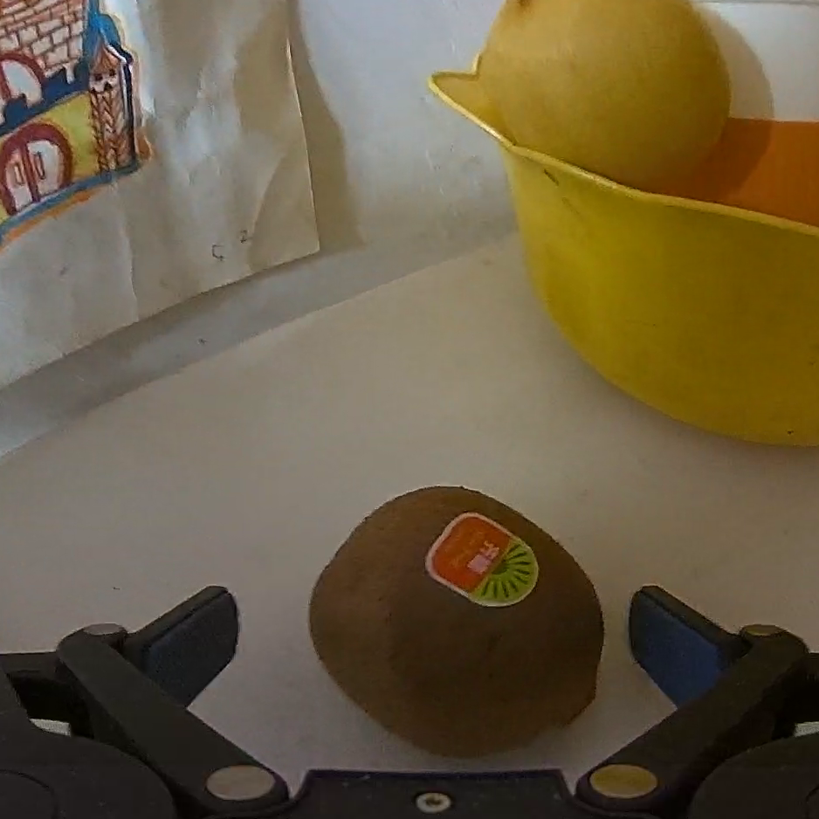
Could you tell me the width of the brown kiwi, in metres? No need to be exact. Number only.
0.06

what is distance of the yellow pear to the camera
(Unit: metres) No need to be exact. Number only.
0.11

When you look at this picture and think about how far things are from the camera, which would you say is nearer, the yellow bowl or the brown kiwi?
brown kiwi

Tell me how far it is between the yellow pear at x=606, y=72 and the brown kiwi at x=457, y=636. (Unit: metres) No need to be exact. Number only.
0.11

